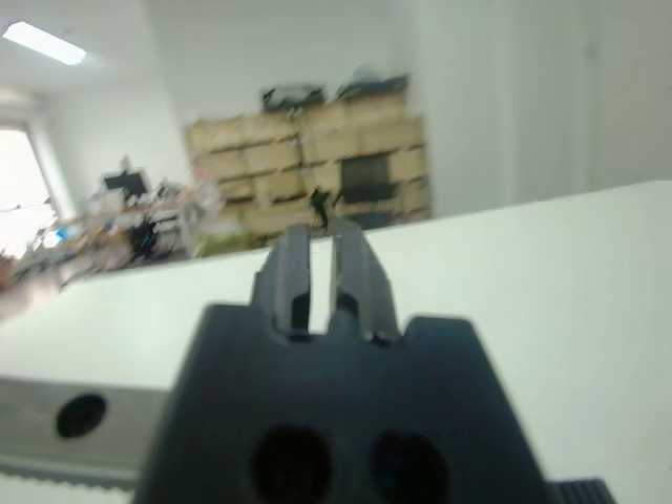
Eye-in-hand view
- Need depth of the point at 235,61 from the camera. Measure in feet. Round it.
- ~9 ft
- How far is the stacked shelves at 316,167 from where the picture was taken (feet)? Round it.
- ~9 ft
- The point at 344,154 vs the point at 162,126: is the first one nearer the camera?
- yes
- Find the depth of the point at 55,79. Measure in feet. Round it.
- ~10 ft
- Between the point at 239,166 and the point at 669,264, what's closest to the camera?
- the point at 669,264
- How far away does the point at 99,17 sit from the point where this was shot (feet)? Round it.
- ~9 ft
